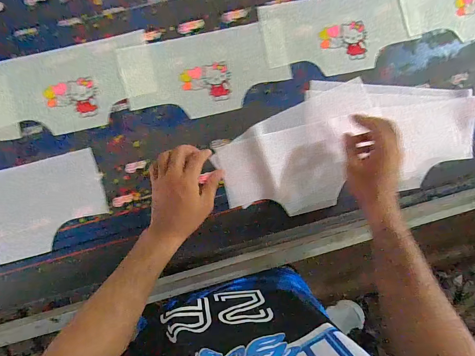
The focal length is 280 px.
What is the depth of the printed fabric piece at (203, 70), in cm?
47.3
